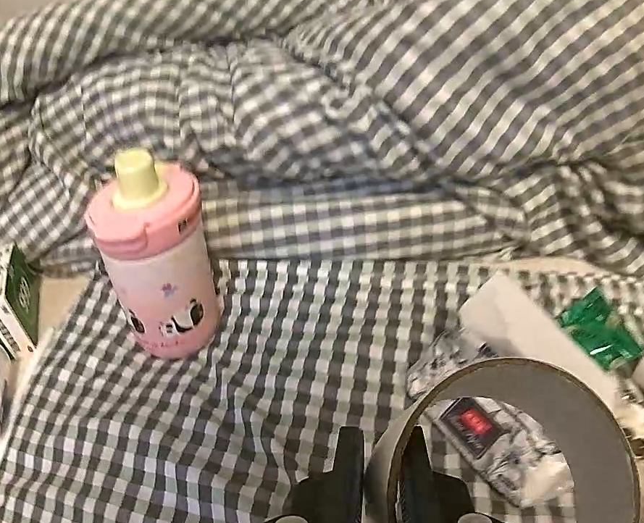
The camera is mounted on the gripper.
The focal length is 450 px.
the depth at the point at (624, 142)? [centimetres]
about 31.7 centimetres
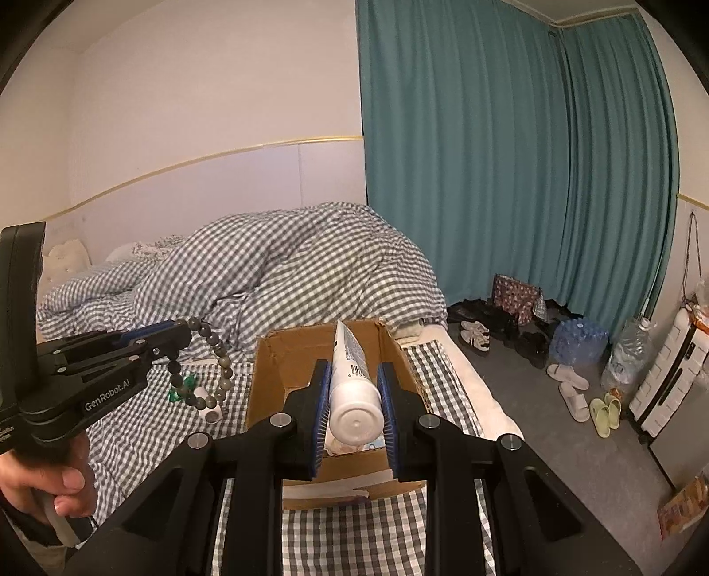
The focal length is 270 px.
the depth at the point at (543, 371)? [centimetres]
about 123.8 centimetres
